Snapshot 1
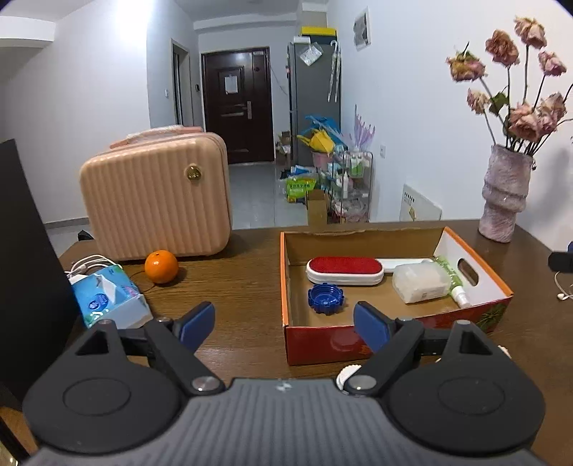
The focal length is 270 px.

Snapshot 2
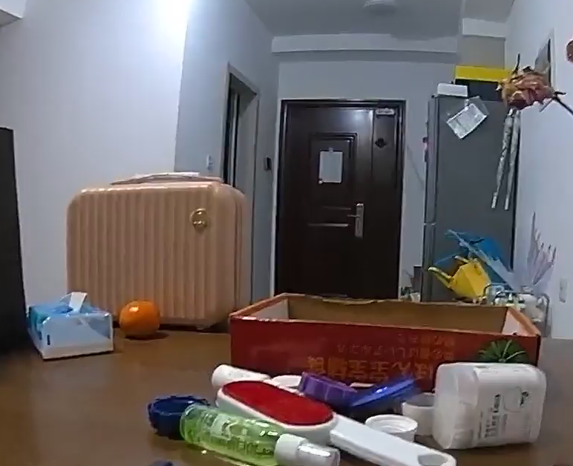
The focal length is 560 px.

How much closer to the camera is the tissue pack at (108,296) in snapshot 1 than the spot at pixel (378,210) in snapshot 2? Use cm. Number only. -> 483.0
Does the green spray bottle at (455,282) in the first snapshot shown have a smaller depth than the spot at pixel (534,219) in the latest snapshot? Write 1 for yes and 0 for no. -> 1
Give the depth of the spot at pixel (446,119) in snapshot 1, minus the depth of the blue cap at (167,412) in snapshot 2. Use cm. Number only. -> 57.8
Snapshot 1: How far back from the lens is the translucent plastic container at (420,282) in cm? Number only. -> 37.2
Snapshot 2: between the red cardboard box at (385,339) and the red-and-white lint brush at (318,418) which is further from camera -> red cardboard box
